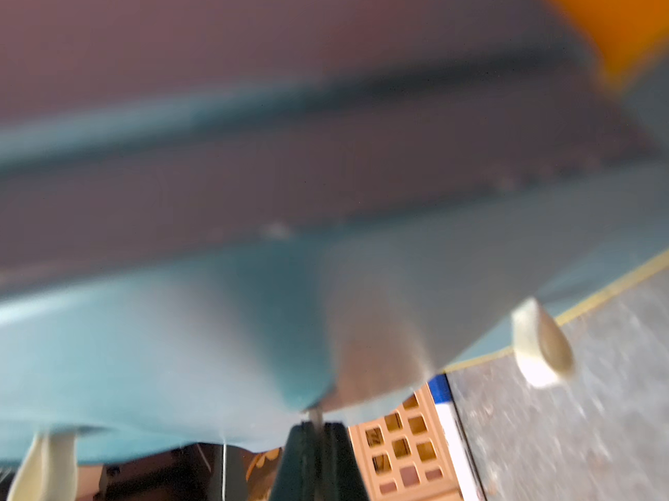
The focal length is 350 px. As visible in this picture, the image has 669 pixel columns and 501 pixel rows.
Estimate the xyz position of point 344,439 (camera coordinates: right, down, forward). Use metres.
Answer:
(0.002, 0.043, 0.086)

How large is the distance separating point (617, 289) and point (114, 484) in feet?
0.898

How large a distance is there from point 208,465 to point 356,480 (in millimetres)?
196

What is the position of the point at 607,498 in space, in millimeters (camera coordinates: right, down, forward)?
(117, 99, 158)

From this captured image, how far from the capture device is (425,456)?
0.317 metres

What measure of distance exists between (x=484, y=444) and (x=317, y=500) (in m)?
0.240

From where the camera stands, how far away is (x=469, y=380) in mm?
267

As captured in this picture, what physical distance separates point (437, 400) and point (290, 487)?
0.872 feet

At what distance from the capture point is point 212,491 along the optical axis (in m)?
0.221

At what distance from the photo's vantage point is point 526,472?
21.7cm

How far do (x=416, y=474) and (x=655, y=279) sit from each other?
261mm

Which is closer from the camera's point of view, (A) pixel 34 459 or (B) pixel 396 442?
(A) pixel 34 459

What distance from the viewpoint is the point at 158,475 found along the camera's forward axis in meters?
0.224

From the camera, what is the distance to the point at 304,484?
0.072 meters

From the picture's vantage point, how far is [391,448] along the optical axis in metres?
0.320

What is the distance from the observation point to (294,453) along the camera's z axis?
81mm

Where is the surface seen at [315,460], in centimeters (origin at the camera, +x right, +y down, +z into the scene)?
(-0.5, 4.5, 8.0)

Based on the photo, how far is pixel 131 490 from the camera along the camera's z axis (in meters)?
0.211

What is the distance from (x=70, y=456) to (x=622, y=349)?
18.6 centimetres
